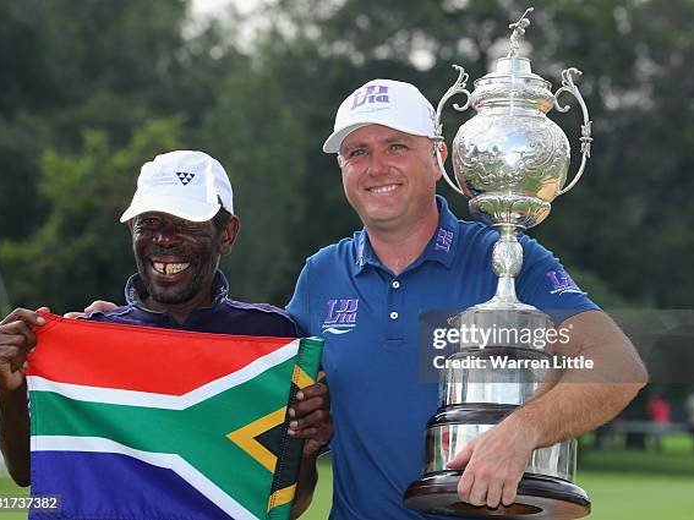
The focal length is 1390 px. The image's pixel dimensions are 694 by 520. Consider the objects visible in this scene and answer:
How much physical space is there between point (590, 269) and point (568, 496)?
30734 mm

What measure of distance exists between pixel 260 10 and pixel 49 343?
1582 inches

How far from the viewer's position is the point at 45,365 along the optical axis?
4351 millimetres

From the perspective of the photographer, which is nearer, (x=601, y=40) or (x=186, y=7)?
(x=601, y=40)

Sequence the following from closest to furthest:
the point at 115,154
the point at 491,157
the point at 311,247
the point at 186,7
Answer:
the point at 491,157
the point at 115,154
the point at 311,247
the point at 186,7

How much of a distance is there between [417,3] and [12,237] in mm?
11389

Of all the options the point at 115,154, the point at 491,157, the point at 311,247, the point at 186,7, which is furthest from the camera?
the point at 186,7

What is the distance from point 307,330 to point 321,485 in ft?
43.2

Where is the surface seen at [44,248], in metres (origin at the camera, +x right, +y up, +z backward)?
(-5.74, 0.21, -26.31)

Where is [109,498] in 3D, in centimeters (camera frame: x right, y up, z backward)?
(-74, -74, -430)

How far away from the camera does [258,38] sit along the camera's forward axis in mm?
42665

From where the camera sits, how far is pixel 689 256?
33.7 meters

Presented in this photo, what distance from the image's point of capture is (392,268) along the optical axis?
441 centimetres

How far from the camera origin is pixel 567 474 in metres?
3.83

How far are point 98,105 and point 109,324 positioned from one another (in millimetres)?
29529

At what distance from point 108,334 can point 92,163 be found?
22.7 meters

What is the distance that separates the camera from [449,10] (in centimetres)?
3518

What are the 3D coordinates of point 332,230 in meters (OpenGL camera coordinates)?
(-0.35, 0.70, -32.84)

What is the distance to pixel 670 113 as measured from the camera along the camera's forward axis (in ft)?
116

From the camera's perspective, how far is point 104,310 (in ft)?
15.4

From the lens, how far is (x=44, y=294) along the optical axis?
26252mm

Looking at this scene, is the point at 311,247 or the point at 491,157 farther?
the point at 311,247
